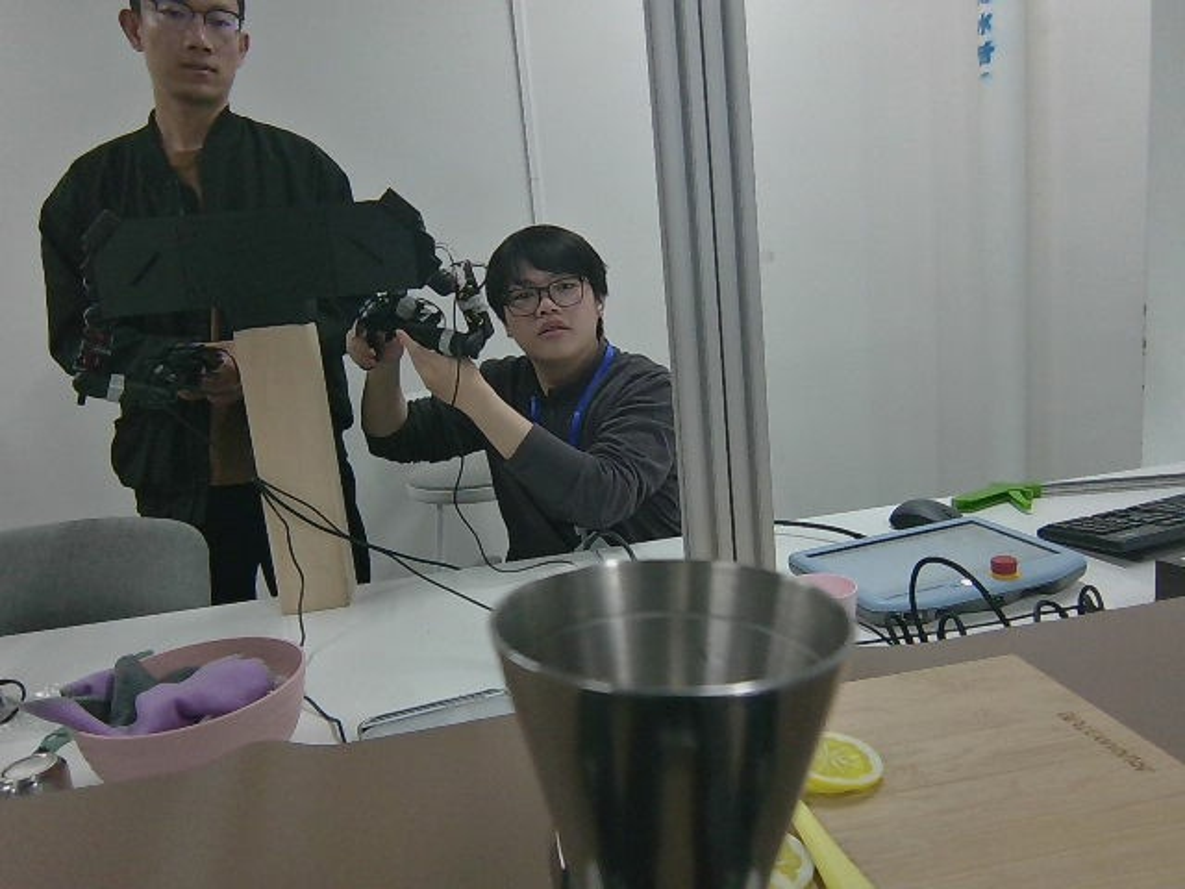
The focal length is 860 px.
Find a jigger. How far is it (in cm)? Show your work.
Location: (660, 791)
Endpoints: (521, 725), (823, 725)
Size in the image = 823 - 521 = 302 px
Real size ≈ 3.7 cm
Distance from the camera = focal length × real size / size in the image = 860 × 3.7 / 302 = 10.5 cm
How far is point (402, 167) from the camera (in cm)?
233.5
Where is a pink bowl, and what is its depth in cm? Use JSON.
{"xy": [269, 717], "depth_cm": 72.4}
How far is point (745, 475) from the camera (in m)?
0.61
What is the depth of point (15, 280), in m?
2.18
